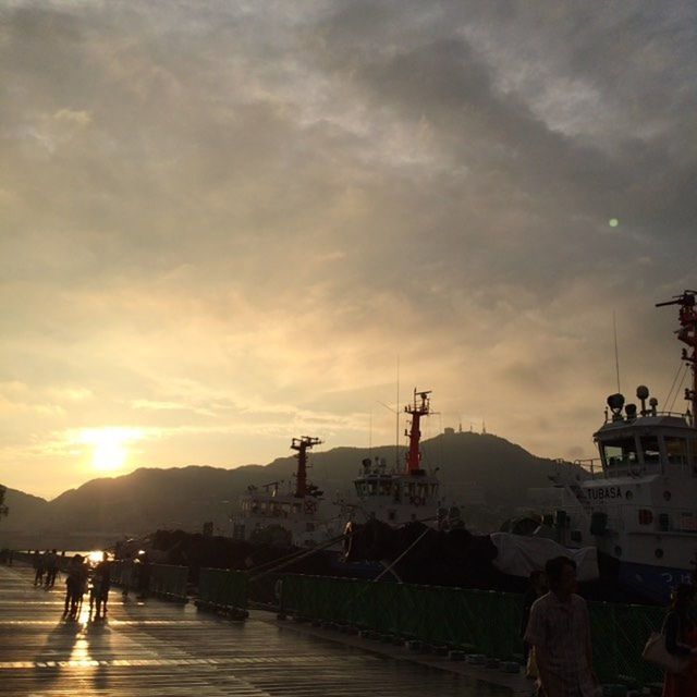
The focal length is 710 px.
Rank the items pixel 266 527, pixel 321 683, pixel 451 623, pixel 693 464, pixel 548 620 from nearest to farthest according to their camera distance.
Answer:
pixel 548 620 → pixel 321 683 → pixel 451 623 → pixel 693 464 → pixel 266 527

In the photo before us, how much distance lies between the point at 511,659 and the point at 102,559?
14.0m

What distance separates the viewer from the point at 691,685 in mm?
6953

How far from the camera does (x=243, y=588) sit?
882 inches

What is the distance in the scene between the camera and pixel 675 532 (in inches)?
1041

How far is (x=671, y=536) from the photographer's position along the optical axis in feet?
87.3

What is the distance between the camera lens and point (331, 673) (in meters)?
12.8

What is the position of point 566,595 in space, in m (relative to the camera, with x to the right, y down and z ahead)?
(2.00, 2.26, 6.52)

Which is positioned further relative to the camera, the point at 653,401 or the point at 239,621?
the point at 653,401

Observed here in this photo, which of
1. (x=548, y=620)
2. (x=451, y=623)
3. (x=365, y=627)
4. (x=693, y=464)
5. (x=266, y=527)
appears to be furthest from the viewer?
(x=266, y=527)

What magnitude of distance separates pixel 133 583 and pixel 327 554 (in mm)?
12694

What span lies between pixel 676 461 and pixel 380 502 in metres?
18.8

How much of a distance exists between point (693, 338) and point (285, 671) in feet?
85.6

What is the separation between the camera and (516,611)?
13836 mm

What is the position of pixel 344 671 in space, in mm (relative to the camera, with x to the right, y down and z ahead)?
(-70, 5966, 13164)

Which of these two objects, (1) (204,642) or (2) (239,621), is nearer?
(1) (204,642)

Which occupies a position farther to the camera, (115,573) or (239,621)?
(115,573)

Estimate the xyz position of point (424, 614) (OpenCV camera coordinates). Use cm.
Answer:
(173, 607, 1625)

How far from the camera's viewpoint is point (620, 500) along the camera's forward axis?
28.0 m

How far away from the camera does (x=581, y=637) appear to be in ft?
20.9

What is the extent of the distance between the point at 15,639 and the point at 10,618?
197 inches

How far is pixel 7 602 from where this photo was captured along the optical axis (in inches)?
969

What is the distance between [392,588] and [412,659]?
9.63 feet
